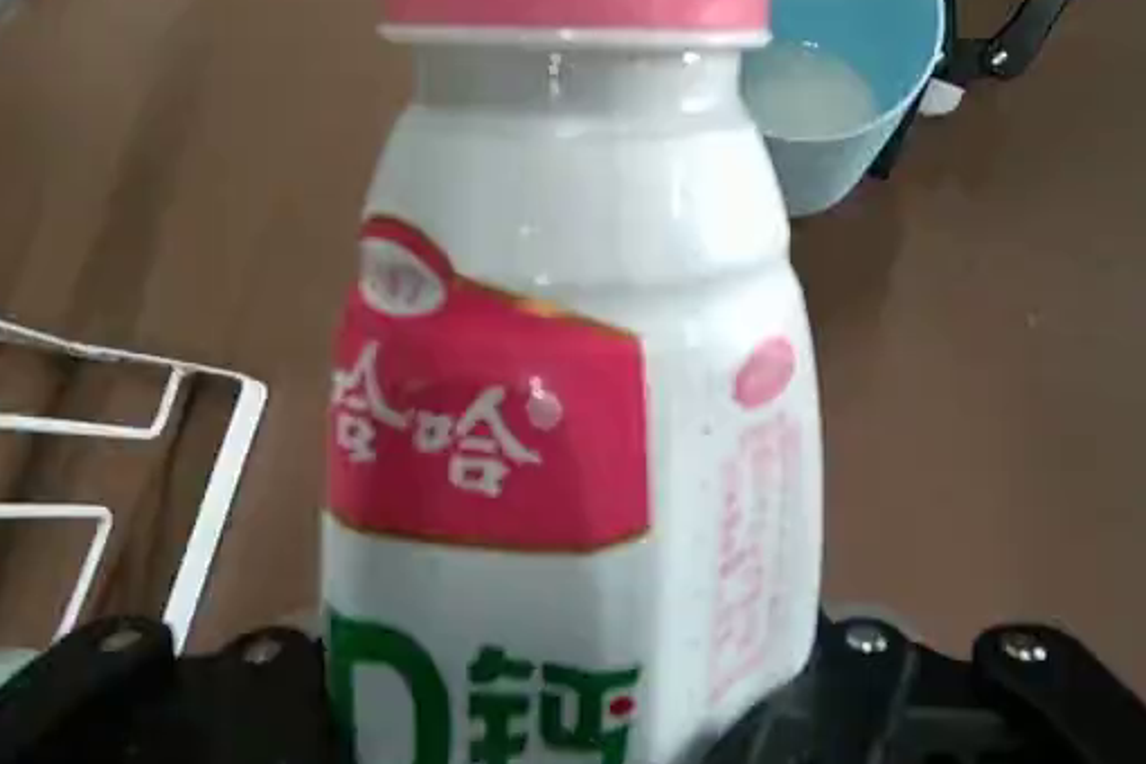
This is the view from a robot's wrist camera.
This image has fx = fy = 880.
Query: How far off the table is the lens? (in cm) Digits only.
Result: 29.4
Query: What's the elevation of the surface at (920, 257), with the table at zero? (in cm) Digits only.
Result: 0.0
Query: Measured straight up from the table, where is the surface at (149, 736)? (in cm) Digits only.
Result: 19.2
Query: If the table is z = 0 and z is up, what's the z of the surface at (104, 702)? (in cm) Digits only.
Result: 19.4
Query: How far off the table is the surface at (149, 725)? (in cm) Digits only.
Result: 19.1
